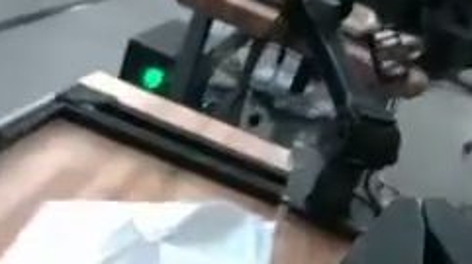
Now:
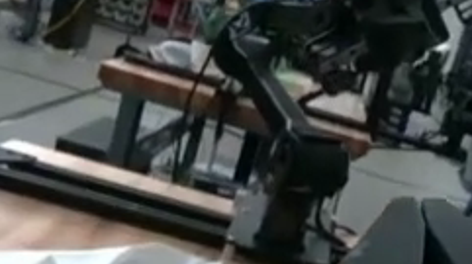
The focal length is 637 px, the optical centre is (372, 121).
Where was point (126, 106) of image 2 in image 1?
[196, 20]
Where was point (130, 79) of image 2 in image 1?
out of view
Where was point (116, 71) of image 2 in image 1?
out of view
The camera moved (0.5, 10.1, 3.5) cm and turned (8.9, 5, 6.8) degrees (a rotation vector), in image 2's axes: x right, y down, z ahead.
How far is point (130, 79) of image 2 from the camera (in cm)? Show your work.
Same point in image 1: out of view, so can't triangulate
Estimated depth ≈ 173.3 cm
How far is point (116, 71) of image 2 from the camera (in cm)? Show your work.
Same point in image 1: out of view, so can't triangulate
Estimated depth ≈ 173.4 cm
